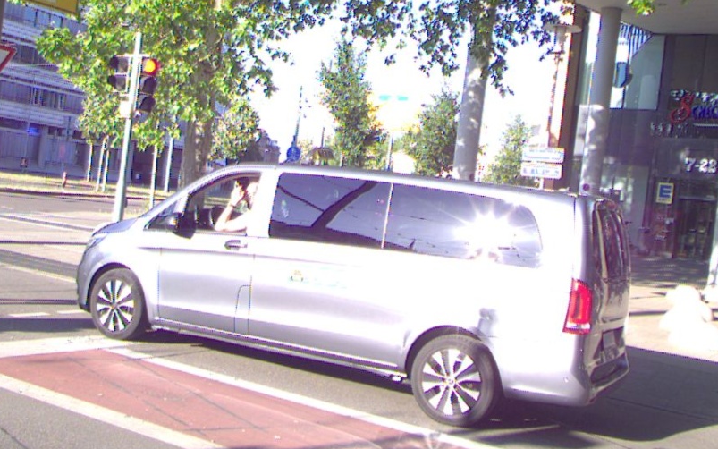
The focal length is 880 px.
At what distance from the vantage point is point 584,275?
656cm

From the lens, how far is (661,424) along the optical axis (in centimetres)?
812

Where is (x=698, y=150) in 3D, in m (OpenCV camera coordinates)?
(13.12, -2.79, 35.67)

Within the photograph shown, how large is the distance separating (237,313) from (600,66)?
102 ft

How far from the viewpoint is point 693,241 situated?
38066 millimetres

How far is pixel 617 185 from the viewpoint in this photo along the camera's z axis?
4181cm

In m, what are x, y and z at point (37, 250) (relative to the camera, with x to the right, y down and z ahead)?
(-5.55, 0.44, 14.76)

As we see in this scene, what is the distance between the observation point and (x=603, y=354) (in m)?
6.92

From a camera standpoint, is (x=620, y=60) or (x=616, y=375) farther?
(x=620, y=60)

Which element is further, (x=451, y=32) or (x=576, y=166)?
(x=576, y=166)

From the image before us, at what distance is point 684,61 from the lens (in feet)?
134

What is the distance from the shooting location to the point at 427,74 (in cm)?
1984

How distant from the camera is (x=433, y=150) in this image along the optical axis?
46274 mm

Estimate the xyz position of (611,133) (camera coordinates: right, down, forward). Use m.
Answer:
(11.18, -3.93, 40.71)

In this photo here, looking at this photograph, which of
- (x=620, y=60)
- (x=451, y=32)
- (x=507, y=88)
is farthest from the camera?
(x=620, y=60)

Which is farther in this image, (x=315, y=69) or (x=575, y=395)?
(x=315, y=69)

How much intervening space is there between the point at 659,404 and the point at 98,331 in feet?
18.4

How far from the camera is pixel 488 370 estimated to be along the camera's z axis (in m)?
6.74

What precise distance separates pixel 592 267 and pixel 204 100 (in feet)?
40.8

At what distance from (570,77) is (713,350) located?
2907cm

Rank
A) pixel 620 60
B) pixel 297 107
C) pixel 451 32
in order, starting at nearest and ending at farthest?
pixel 451 32 < pixel 620 60 < pixel 297 107

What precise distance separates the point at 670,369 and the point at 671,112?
1231 inches

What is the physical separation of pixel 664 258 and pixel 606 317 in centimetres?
3091
